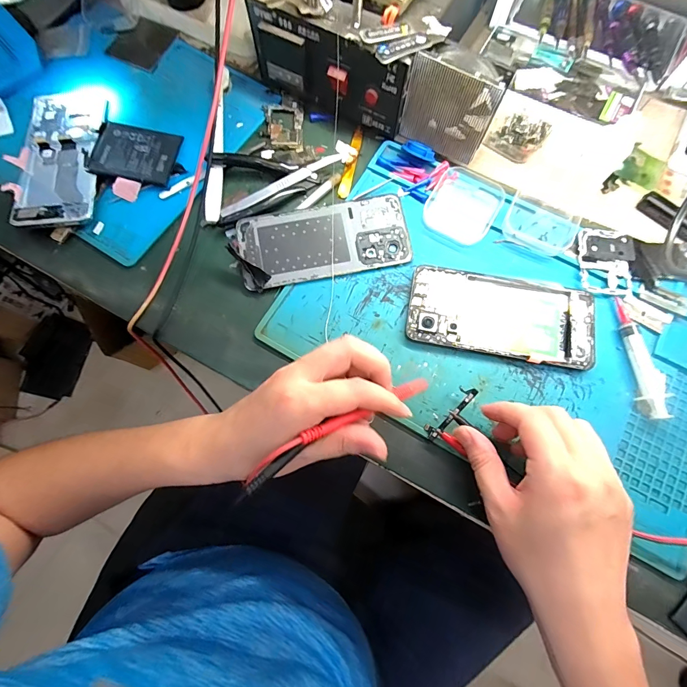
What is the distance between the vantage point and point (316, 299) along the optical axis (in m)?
0.327

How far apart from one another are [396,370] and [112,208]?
312 mm

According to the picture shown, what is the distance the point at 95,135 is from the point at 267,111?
174 millimetres

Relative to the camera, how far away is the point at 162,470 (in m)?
0.251

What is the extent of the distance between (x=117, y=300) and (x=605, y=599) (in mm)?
418

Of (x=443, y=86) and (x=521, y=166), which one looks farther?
(x=521, y=166)

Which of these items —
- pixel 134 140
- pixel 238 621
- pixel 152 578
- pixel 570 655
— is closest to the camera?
pixel 570 655

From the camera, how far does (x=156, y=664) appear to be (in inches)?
9.67

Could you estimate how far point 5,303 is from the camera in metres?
0.926

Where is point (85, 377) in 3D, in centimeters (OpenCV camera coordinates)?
(-76.0, 10.1, 105.7)

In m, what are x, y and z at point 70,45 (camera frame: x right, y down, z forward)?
(-0.306, -0.334, 0.402)

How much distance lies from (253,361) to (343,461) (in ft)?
0.919

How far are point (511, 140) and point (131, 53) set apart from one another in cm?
42.2

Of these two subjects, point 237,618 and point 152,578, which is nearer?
point 237,618

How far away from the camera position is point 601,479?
0.704 feet

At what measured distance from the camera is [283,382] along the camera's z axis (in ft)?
0.774

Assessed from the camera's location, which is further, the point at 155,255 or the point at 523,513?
the point at 155,255

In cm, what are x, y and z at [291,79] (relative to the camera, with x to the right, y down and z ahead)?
(-5.1, -26.2, 35.5)

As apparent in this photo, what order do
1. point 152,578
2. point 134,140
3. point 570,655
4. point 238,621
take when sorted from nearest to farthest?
1. point 570,655
2. point 238,621
3. point 134,140
4. point 152,578

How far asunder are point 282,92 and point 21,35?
281 millimetres

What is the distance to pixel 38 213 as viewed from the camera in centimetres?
33.1

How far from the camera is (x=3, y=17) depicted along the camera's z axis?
14.85 inches

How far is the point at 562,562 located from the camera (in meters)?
0.203
